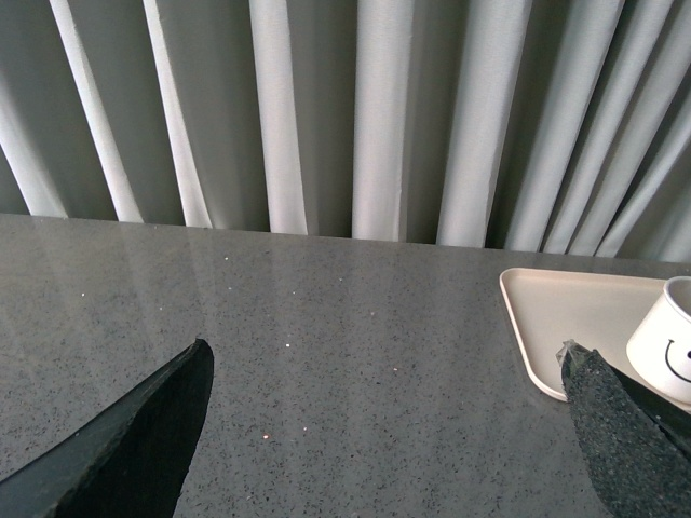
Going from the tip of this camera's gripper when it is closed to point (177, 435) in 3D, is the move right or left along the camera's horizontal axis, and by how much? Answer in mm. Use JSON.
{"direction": "left", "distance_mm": 41}

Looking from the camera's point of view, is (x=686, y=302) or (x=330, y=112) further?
(x=330, y=112)

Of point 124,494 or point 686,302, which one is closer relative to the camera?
point 124,494

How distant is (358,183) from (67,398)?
433mm

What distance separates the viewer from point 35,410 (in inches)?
15.03

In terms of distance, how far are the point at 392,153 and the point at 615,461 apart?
529 millimetres

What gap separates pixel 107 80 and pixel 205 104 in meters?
0.132

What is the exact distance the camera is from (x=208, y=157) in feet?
2.010

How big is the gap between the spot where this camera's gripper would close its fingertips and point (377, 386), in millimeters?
325

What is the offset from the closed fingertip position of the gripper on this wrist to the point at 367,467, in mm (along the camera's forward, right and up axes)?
(239, 10, -139)

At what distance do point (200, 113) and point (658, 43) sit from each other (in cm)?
55.0

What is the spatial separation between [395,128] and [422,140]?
0.179 feet

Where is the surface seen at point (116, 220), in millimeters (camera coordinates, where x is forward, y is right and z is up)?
(735, -392, 77)

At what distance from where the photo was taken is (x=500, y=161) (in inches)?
22.69

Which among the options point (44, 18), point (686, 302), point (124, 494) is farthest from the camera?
point (44, 18)

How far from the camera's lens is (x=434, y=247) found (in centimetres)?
65.4

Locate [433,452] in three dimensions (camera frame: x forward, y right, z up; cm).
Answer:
(35.3, 7.3, -15.4)

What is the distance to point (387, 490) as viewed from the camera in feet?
1.069

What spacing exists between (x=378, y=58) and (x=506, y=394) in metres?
0.397

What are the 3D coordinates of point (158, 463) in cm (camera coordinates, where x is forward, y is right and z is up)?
(7.7, -3.3, -3.5)

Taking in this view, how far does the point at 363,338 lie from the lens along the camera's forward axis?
47.1 centimetres

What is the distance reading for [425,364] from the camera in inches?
17.28

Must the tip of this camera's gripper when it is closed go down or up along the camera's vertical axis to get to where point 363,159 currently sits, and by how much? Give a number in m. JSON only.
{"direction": "up", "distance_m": 0.168}

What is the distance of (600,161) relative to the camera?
543mm

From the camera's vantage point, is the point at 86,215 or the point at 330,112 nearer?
the point at 330,112

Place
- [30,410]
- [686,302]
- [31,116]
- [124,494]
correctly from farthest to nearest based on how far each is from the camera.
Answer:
[31,116], [686,302], [30,410], [124,494]

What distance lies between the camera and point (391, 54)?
501 mm
